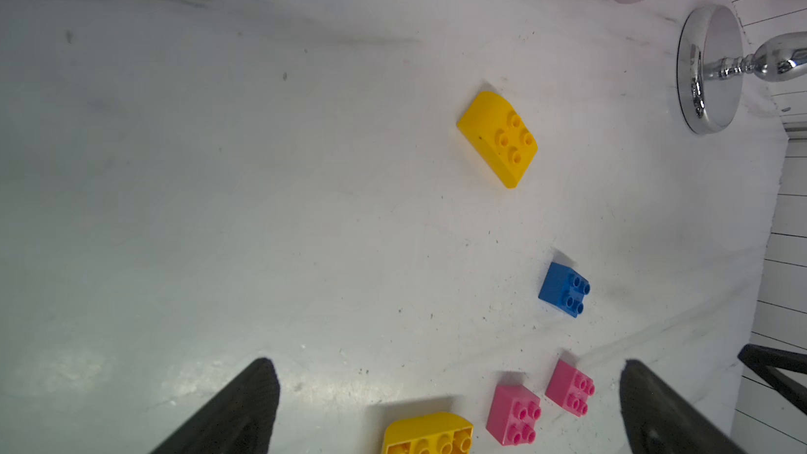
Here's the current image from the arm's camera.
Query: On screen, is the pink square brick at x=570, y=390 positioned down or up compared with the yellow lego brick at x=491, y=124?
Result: Down
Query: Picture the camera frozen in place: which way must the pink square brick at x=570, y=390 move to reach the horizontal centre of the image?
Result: Left
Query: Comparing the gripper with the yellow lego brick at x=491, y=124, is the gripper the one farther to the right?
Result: No
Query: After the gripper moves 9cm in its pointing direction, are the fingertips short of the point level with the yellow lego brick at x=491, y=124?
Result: Yes
